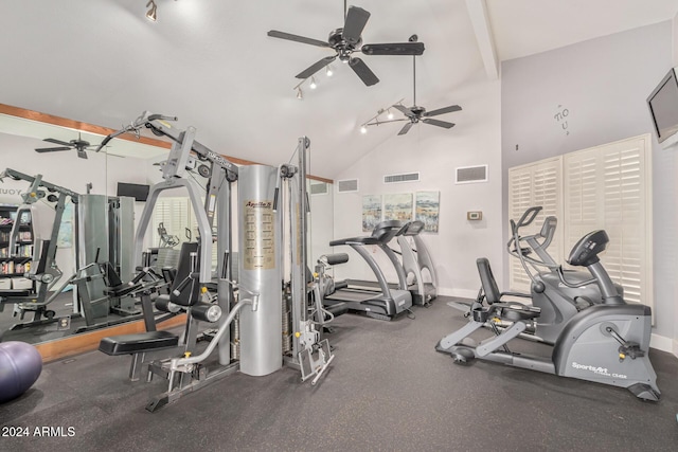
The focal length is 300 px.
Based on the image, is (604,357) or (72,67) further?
(72,67)

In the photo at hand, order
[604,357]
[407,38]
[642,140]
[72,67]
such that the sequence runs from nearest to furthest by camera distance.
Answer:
[604,357], [72,67], [642,140], [407,38]

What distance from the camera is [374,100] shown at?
5465 millimetres

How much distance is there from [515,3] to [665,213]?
3.18m

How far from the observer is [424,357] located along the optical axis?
3215 millimetres

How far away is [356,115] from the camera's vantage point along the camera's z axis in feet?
18.8

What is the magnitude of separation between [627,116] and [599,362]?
10.3ft

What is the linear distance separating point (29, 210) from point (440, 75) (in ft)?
21.4

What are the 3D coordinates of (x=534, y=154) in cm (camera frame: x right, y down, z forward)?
(320, -118, 498)

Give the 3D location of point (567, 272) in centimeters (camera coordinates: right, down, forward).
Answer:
(269, 55, 358)

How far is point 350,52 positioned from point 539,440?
3.51 meters

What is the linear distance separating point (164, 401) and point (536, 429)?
8.60ft

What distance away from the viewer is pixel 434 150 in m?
6.38

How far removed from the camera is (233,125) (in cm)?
465

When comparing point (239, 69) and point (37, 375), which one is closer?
point (37, 375)

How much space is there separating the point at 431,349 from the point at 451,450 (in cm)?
164

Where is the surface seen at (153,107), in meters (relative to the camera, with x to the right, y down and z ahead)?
(-2.29, -1.46, 3.74)

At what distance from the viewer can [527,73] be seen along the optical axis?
5113 mm

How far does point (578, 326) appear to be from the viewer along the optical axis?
252 centimetres

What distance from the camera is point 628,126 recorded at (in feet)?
12.3

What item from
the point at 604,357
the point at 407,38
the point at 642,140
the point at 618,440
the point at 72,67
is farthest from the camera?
the point at 407,38

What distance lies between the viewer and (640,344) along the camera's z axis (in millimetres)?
2387

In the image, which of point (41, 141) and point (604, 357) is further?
point (41, 141)
